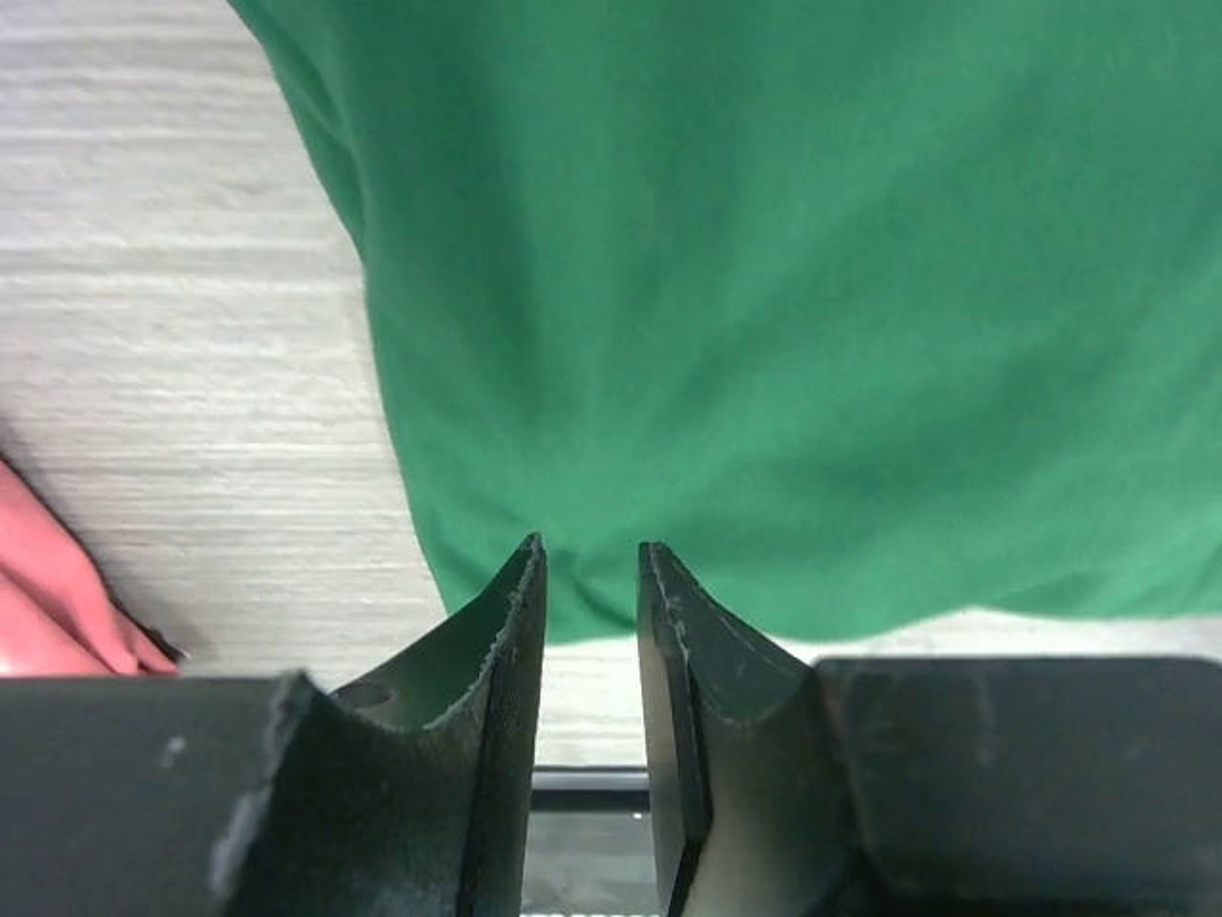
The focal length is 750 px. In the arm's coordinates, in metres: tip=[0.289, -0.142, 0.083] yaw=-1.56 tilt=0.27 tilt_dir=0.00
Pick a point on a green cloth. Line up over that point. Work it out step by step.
Green cloth: at (825, 297)
Going straight down, the gripper lands at: (596, 437)
Error right in the picture ≈ 0.049 m
Error up in the picture ≈ 0.037 m
Picture right, in the arm's axes = (cos(yaw), sin(yaw)) = (cos(-1.56), sin(-1.56)) = (0.011, -1.000)
Picture up, in the arm's axes = (-sin(yaw), cos(yaw)) = (1.000, 0.011)
Move = error right · picture right + error up · picture up = 0.049 · (0.011, -1.000) + 0.037 · (1.000, 0.011) = (0.038, -0.049) m
New position = tip + move = (0.289, -0.142) + (0.038, -0.049) = (0.327, -0.191) m
Length of the move = √(0.038² + (-0.049)²) = 0.062 m
Lined up before the move (within 0.02 m)? 0.062 ≥ 0.02, so no
